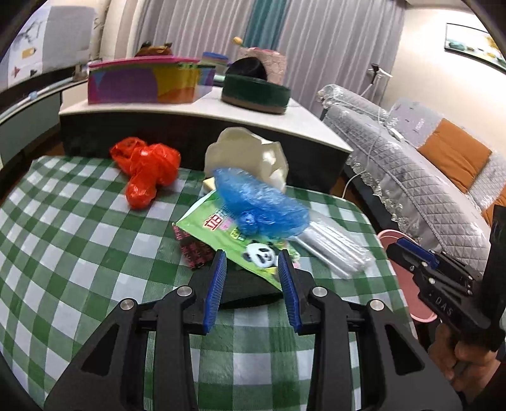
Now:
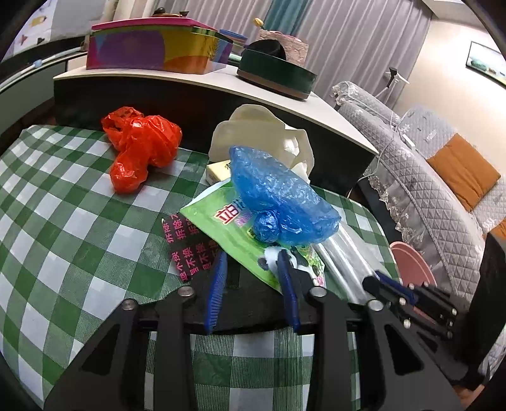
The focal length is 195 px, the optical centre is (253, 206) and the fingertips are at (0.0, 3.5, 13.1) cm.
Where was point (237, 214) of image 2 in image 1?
[221, 221]
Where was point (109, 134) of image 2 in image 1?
[118, 161]
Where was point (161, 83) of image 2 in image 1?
[157, 115]
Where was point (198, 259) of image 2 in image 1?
[202, 251]
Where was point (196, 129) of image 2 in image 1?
[191, 151]
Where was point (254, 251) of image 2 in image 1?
[238, 248]
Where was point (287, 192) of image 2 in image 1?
[258, 194]
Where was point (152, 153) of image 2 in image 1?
[158, 175]
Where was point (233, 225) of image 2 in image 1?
[219, 231]
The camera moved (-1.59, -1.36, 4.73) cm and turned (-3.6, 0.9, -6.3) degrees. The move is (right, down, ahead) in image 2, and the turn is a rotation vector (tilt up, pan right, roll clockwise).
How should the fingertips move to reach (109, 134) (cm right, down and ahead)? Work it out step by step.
In image 1: (118, 161)
Lens distortion: too large to triangulate
Depth by eye ≈ 19.7 cm
Right of the camera ≈ -19.5 cm
Down from the camera ≈ -9.7 cm
From the fingertips = (right, down, depth) − fingertips = (-19.5, -9.7, 19.7) − (0.0, 3.5, 13.1) = (-19.5, -13.2, 6.6) cm
Would the fingertips close on that exact spot? no
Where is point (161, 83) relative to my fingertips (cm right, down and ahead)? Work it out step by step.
In image 1: (157, 115)
Lens distortion: too large to triangulate
Depth by eye ≈ 19.2 cm
Right of the camera ≈ -11.7 cm
Down from the camera ≈ -15.7 cm
From the fingertips = (right, down, depth) − fingertips = (-11.7, -15.7, 19.2) − (0.0, 3.5, 13.1) = (-11.7, -19.2, 6.1) cm
Would the fingertips close on that exact spot? no
